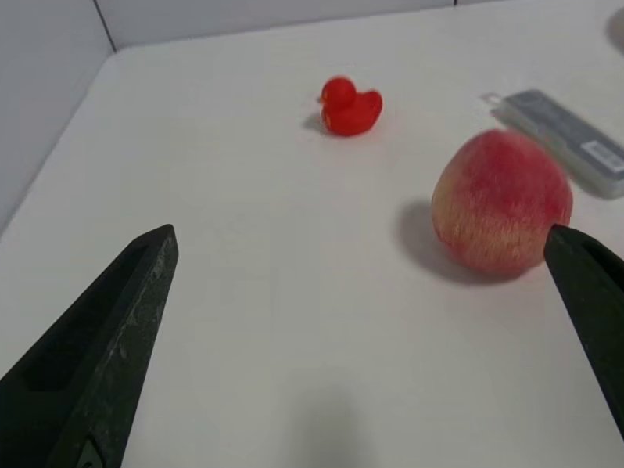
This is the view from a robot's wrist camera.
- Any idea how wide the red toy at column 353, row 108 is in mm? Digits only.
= 47
